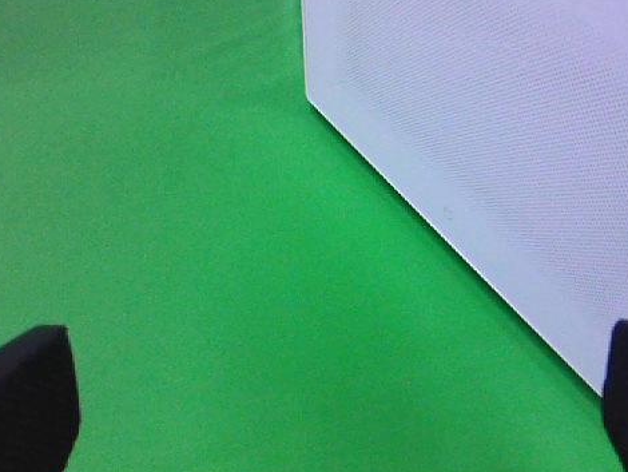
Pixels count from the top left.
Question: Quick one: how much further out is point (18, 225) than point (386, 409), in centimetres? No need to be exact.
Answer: 10 centimetres

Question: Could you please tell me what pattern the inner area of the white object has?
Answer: A fine, mesh-like dotted pattern

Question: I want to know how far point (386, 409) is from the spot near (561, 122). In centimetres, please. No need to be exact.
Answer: 18 centimetres

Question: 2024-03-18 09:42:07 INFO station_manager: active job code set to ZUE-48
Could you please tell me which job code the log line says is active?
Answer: ZUE-48

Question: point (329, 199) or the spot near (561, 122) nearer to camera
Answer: the spot near (561, 122)

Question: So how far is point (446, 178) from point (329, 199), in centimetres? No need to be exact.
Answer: 10 centimetres

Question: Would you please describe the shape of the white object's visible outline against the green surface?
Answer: It has straight edges that meet at an angular corner.

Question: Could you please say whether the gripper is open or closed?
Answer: The gripper is open, with its dark fingers apart on opposite sides of the view.

